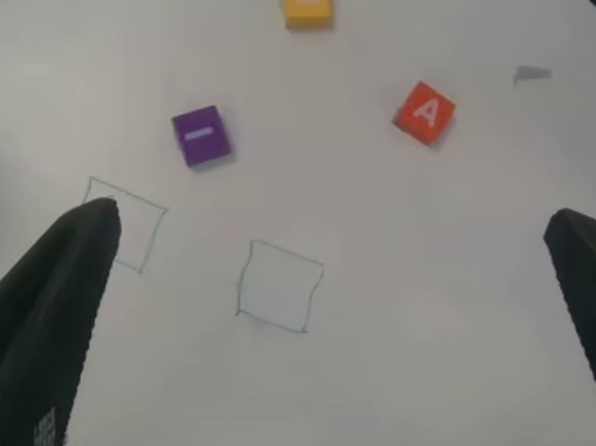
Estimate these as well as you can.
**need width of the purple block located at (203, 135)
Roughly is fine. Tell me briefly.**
I'd estimate 30 millimeters.

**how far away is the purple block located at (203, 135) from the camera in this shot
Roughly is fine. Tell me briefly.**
The purple block located at (203, 135) sits about 366 millimeters away.

